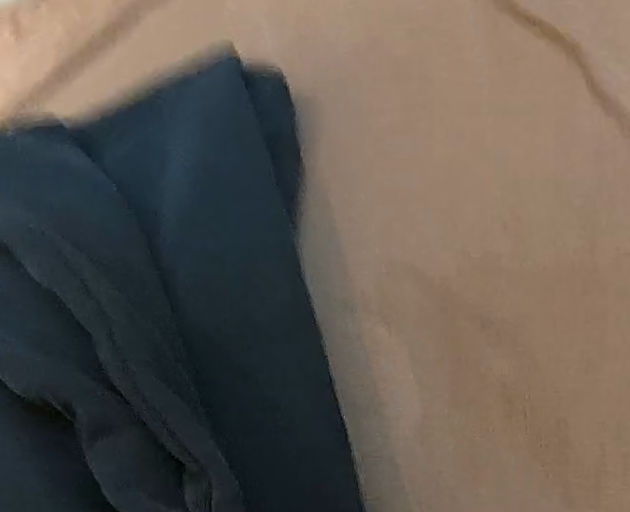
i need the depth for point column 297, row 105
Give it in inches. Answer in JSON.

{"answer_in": 12.9}

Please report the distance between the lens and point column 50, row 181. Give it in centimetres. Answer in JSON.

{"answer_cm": 24.4}

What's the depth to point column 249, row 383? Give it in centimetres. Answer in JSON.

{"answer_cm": 17.9}

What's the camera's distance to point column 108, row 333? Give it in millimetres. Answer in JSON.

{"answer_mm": 174}

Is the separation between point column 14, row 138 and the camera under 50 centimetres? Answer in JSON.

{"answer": true}

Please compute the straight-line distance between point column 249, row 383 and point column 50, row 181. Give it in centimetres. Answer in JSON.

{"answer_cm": 13.6}

